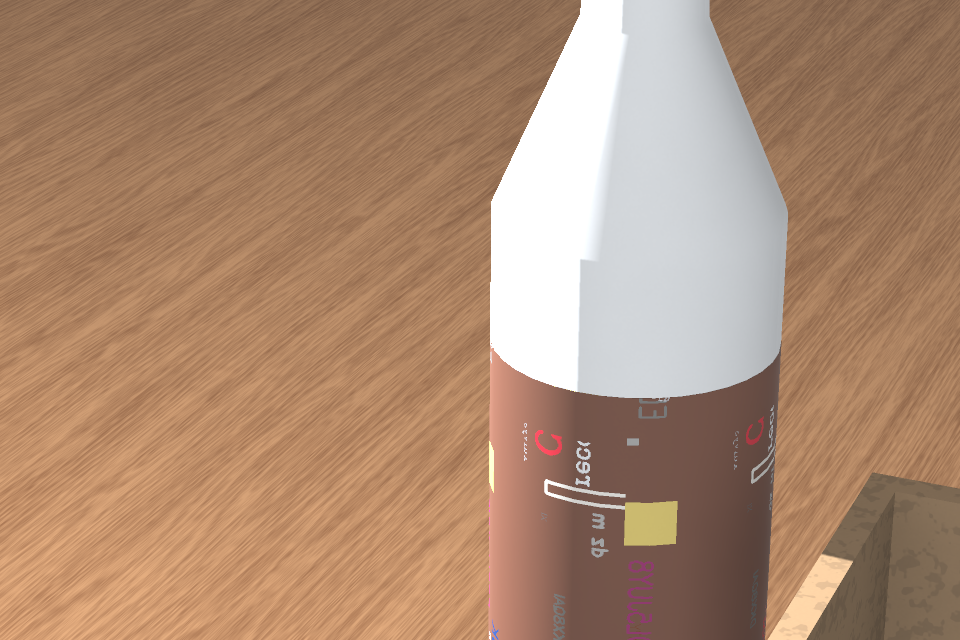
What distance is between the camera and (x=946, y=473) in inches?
107.82

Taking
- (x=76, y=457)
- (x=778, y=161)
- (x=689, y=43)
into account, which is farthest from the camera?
(x=778, y=161)

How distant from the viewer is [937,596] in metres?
0.660

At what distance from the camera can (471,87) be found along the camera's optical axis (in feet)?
12.851

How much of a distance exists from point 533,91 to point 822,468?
1.292 metres

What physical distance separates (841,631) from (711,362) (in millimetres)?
73

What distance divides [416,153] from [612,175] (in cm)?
303.5

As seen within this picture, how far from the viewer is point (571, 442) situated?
2.113 feet

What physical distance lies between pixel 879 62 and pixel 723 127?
3.475 metres

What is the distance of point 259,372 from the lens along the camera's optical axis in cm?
296.8

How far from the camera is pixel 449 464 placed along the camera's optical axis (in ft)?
9.037

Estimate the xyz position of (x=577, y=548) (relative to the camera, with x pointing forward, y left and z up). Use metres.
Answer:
(0.655, -0.025, -0.059)

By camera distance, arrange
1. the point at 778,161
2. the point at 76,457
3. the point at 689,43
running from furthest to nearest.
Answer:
1. the point at 778,161
2. the point at 76,457
3. the point at 689,43

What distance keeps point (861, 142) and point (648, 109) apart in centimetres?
312.4

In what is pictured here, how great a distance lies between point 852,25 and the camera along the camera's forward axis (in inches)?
165.97

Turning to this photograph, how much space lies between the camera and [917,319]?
311.4 centimetres

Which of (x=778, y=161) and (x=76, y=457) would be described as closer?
(x=76, y=457)

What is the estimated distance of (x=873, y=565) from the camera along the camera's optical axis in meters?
0.644

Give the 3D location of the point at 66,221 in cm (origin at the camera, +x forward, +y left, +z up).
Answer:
(340.2, 55.0, 13.1)

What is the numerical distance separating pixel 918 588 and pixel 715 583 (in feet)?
0.172

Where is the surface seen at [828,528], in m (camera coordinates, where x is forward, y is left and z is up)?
(2.625, -0.358, -0.214)

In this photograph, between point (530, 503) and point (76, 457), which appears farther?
point (76, 457)
